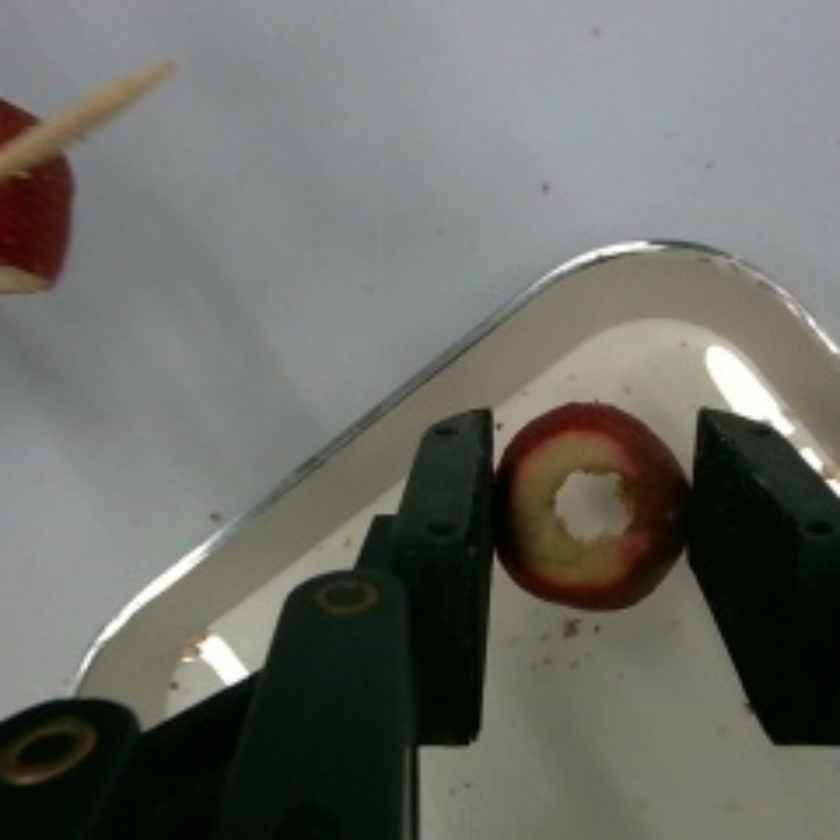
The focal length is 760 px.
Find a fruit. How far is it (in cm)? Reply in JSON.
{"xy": [596, 568], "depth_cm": 9.0}
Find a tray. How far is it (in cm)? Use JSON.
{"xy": [624, 750], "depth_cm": 13.0}
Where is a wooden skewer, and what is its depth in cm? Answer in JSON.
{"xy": [1, 166], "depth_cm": 8.3}
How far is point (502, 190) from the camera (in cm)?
14.8
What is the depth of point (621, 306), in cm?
13.4
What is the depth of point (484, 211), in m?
0.148
